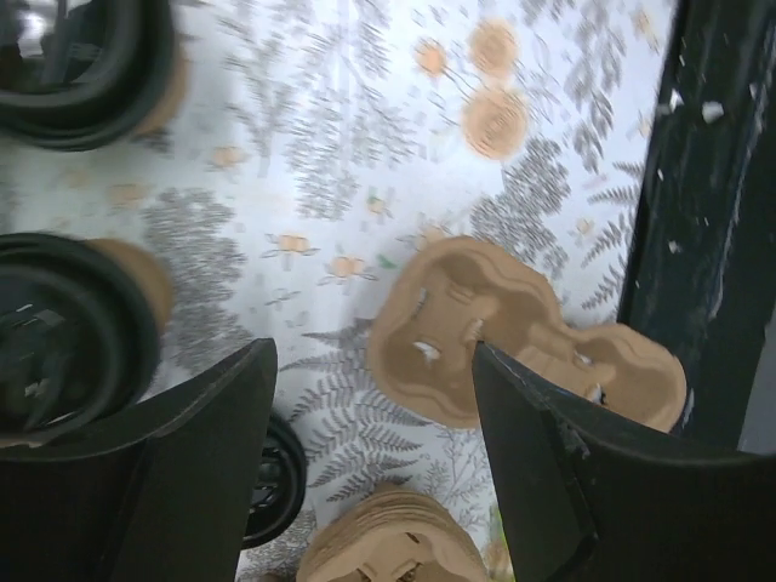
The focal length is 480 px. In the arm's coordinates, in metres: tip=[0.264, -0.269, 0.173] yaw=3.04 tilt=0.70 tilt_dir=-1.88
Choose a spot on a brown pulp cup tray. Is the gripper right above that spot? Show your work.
Brown pulp cup tray: at (464, 291)
Going straight down, the gripper lands at: (335, 277)
Gap right in the picture ~ 0.084 m
Gap up in the picture ~ -0.012 m
Picture right, in the arm's axes = (cos(yaw), sin(yaw)) = (cos(3.04), sin(3.04)) = (-0.995, 0.101)
Picture up, in the arm's axes = (-sin(yaw), cos(yaw)) = (-0.101, -0.995)
Move = gap right * picture right + gap up * picture up = 0.084 * (-0.995, 0.101) + (-0.012) * (-0.101, -0.995) = (-0.082, 0.020) m
Goal = tip + move = (0.264, -0.269) + (-0.082, 0.020) = (0.182, -0.249) m
Length of the move = sqrt((-0.082)**2 + 0.020**2) = 0.084 m
Lined up (within 0.02 m)? 0.084 >= 0.02, so no
